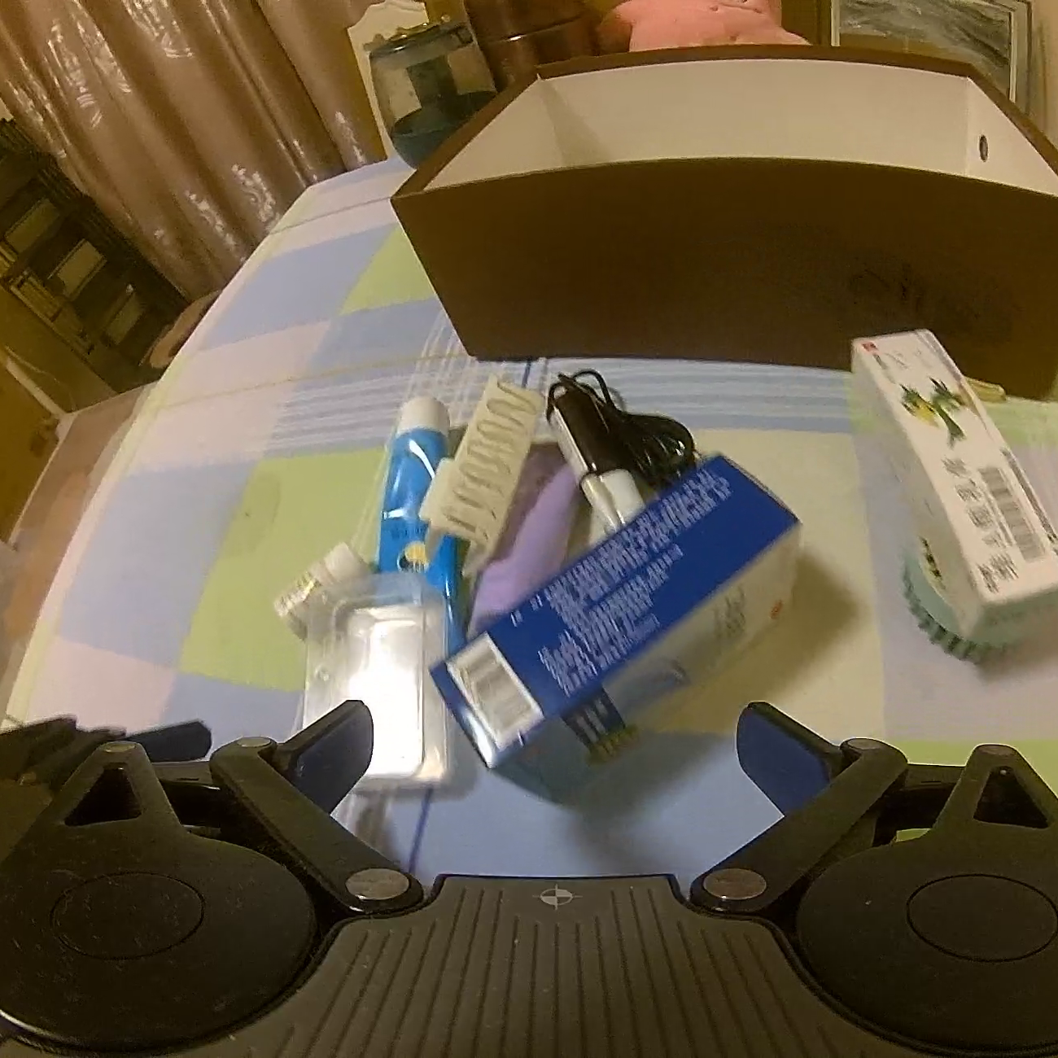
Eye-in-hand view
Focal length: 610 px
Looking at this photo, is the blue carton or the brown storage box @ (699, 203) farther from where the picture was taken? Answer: The brown storage box
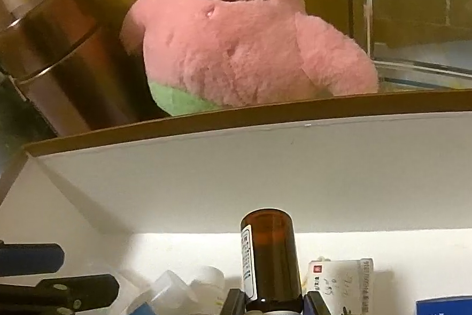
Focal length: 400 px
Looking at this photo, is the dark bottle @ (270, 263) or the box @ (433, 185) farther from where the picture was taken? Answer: The box
